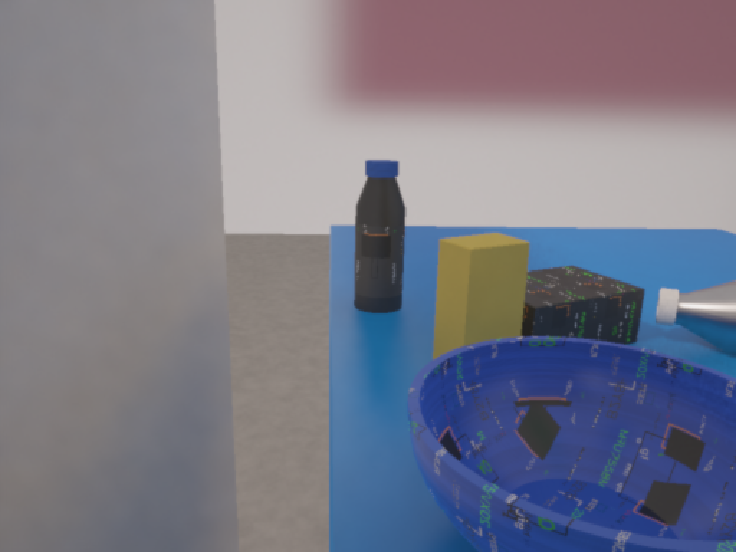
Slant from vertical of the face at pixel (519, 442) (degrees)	48 deg
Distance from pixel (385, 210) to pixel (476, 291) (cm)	14.7cm
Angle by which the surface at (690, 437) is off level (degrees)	58 deg
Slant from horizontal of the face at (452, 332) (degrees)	90 deg
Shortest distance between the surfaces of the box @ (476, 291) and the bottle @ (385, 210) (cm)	10.7cm
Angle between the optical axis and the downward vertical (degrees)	74 deg
